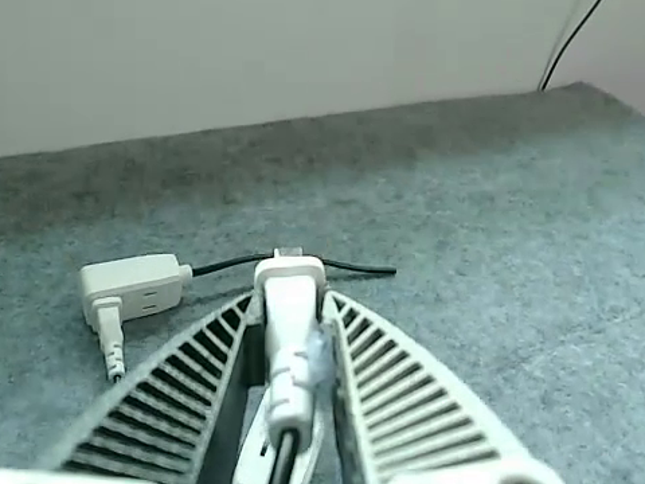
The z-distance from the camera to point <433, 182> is 19 inches.
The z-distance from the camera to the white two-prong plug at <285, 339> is 5 inches.
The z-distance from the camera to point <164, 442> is 3 inches.
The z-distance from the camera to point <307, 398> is 4 inches.
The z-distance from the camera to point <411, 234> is 17 inches.
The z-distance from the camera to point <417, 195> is 18 inches.
